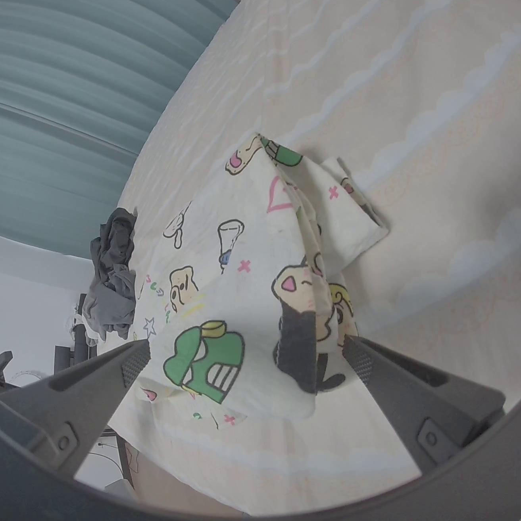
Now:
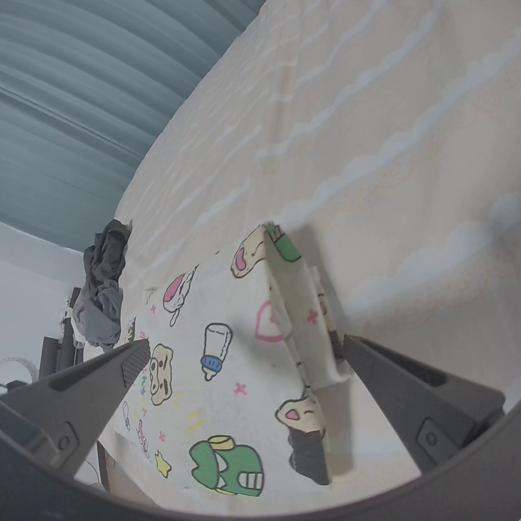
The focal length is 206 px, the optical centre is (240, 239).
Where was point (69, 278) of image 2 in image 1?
[76, 285]
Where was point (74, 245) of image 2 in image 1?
[78, 252]
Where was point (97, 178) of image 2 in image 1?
[95, 180]
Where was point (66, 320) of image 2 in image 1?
[77, 326]
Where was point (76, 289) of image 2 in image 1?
[83, 295]
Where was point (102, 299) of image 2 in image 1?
[114, 280]
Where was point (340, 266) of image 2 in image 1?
[357, 145]
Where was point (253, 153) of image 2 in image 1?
[259, 100]
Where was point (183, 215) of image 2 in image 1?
[194, 174]
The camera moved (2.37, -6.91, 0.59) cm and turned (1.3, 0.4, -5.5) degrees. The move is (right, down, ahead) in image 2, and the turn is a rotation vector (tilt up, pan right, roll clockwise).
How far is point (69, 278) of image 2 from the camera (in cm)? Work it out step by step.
In image 1: (76, 285)
Lens distortion: too large to triangulate
Depth by eye ≈ 197.1 cm
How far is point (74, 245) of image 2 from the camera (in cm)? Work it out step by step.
In image 1: (78, 252)
Lens distortion: too large to triangulate
Depth by eye ≈ 206.1 cm
